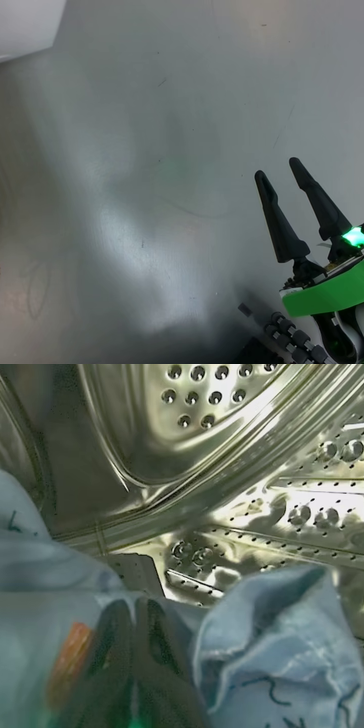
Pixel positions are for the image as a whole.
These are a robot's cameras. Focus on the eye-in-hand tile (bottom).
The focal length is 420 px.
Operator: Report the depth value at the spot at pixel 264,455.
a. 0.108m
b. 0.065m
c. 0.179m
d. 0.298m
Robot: d.
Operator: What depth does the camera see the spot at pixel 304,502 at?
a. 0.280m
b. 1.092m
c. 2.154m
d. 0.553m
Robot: a.
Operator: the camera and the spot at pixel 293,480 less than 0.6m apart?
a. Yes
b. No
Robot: a.
